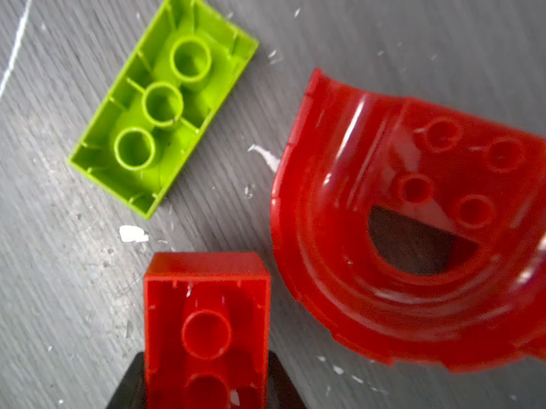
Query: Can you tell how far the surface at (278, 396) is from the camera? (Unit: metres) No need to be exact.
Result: 0.08
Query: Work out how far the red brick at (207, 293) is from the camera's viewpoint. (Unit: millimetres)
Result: 75
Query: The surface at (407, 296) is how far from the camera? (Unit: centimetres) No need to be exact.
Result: 12
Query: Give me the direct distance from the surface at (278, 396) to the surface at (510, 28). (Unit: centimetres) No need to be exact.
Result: 15
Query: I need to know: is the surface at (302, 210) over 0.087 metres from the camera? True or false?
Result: true
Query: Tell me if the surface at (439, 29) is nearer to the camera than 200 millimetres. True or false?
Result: true
